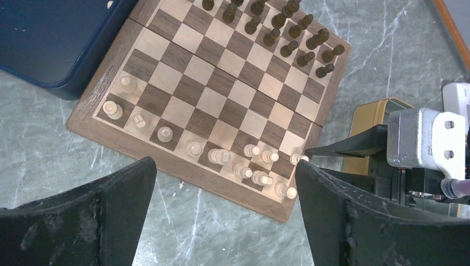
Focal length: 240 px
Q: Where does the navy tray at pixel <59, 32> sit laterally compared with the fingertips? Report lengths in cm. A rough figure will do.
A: left: 20
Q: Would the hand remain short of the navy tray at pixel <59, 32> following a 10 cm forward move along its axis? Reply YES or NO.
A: YES
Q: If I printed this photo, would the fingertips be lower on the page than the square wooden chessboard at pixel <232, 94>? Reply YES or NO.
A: YES
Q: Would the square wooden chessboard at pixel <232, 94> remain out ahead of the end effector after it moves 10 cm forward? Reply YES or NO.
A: YES
